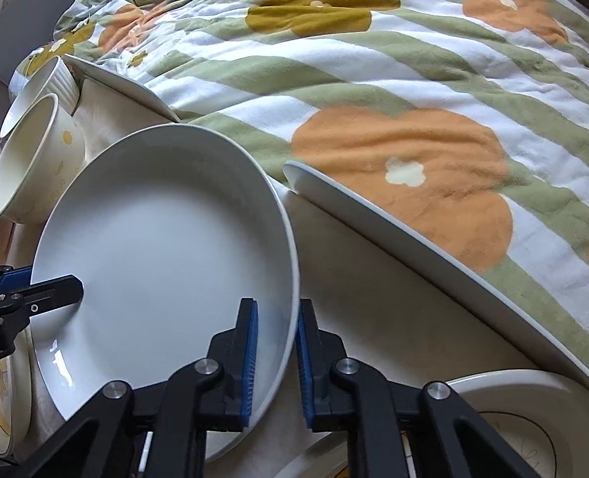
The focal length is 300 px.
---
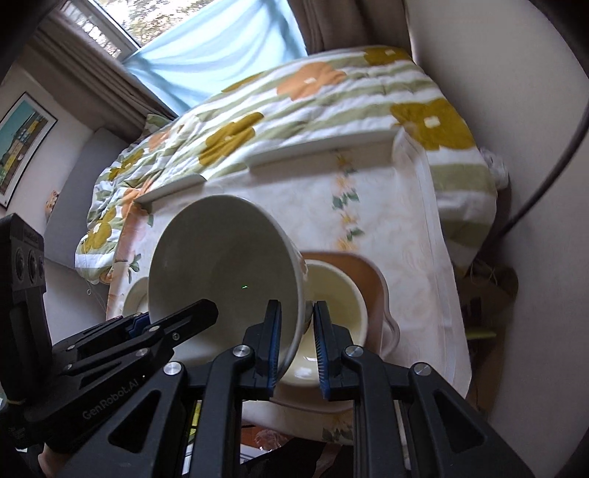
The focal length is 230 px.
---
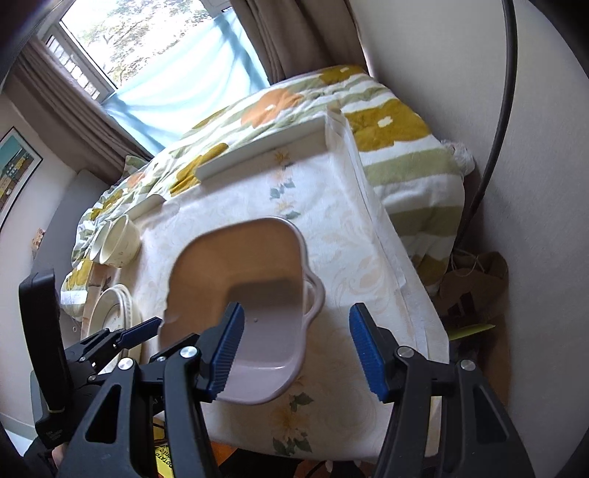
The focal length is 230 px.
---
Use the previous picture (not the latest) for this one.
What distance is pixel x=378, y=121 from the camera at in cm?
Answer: ~57.2 cm
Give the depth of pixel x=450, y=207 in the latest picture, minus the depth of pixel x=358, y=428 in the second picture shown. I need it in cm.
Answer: 39.1 cm
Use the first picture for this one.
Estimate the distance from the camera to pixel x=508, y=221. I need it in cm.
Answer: ~29.1 cm
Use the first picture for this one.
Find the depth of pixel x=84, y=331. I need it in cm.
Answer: ~14.2 cm
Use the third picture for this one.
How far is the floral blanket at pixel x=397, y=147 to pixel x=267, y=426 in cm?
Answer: ~61.5 cm
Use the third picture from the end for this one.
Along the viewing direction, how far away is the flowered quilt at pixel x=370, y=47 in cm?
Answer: ~38.3 cm
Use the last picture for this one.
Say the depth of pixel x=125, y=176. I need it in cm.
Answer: ~142.3 cm
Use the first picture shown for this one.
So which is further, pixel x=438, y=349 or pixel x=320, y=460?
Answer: pixel x=438, y=349
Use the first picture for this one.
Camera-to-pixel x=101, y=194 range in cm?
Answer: ~15.9 cm
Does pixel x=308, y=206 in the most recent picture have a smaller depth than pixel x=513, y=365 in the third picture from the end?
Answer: no
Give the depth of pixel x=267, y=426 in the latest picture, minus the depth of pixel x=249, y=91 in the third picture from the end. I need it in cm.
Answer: -25.4 cm
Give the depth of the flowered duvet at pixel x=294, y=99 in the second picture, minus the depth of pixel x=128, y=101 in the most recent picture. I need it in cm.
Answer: -27.8 cm
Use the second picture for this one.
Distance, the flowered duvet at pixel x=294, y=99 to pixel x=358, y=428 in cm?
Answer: ~96.3 cm
